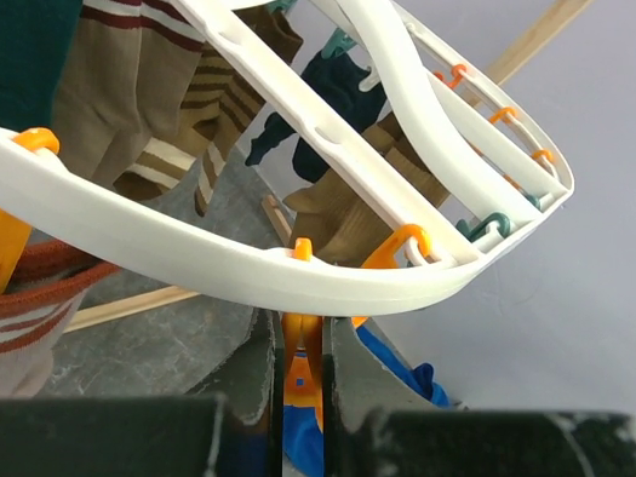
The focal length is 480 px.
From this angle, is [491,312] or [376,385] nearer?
[376,385]

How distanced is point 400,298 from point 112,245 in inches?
3.11

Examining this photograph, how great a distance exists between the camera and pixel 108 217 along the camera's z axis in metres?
0.092

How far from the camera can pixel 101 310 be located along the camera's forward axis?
1.925 ft

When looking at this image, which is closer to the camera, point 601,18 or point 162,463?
point 162,463

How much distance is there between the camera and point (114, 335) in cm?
60.0

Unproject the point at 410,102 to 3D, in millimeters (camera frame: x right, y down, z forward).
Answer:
(44, -66, 231)

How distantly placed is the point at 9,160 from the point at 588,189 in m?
0.681

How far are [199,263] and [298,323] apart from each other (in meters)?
0.034

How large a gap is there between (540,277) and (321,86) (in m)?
0.456

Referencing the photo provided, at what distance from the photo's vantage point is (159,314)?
0.648 meters

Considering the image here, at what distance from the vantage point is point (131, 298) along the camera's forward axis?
24.23 inches

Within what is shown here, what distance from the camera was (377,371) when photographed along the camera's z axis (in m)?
0.090

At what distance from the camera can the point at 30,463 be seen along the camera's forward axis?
0.100ft

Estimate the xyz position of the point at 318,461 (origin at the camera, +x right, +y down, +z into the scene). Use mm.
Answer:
(0, 22, 47)

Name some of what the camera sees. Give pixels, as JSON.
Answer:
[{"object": "orange clip", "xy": [303, 365]}]

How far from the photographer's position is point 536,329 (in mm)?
733

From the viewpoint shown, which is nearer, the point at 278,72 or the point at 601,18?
the point at 278,72
